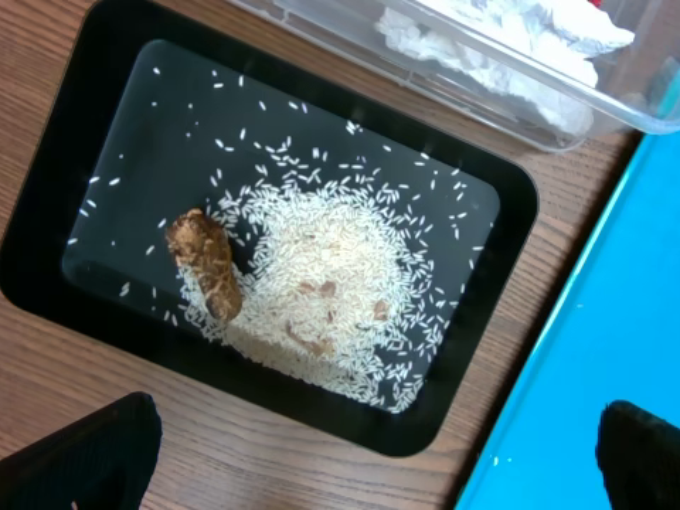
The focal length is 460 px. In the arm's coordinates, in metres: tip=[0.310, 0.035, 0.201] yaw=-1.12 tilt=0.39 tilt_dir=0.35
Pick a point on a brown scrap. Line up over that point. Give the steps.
Brown scrap: pixel (196, 235)
Spot straight below the gripper: (366, 287)
Offset right in the image ~ -0.100 m
Offset up in the image ~ 0.032 m
Image right, in the arm's axes = (cos(yaw), sin(yaw)) = (cos(-1.12), sin(-1.12)) = (0.436, -0.900)
Image up, in the arm's axes = (-sin(yaw), cos(yaw)) = (0.900, 0.436)
Move = offset right * image right + offset up * image up = -0.100 * (0.436, -0.900) + 0.032 * (0.900, 0.436) = (-0.015, 0.104) m
New position = tip + move = (0.310, 0.035) + (-0.015, 0.104) = (0.295, 0.139) m
Length of the move = sqrt((-0.015)**2 + 0.104**2) = 0.105 m
Lined up before the move (within 0.02 m)? 0.105 >= 0.02, so no
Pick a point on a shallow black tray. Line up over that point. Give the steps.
Shallow black tray: pixel (126, 23)
Spot straight below the gripper: (366, 287)
Offset right in the image ~ -0.138 m
Offset up in the image ~ 0.153 m
Image right, in the arm's axes = (cos(yaw), sin(yaw)) = (cos(-1.12), sin(-1.12)) = (0.436, -0.900)
Image up, in the arm's axes = (-sin(yaw), cos(yaw)) = (0.900, 0.436)
Move = offset right * image right + offset up * image up = -0.138 * (0.436, -0.900) + 0.153 * (0.900, 0.436) = (0.078, 0.191) m
New position = tip + move = (0.310, 0.035) + (0.078, 0.191) = (0.388, 0.226) m
Length of the move = sqrt(0.078**2 + 0.191**2) = 0.206 m
Lined up before the move (within 0.02 m)? 0.206 >= 0.02, so no
